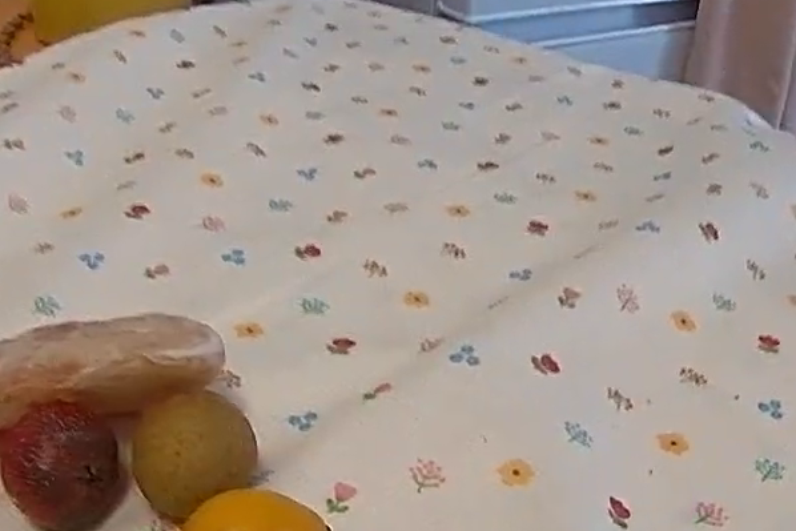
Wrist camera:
1. If x were measured rightward from the left edge, which of the red fruit @ <60, 466> and the image centre would have the higher x, the object or the centre?
the centre
2. If the green fruit @ <193, 453> were moved to the other side of the red fruit @ <60, 466>, which way would it travel in the picture, right or left?
left
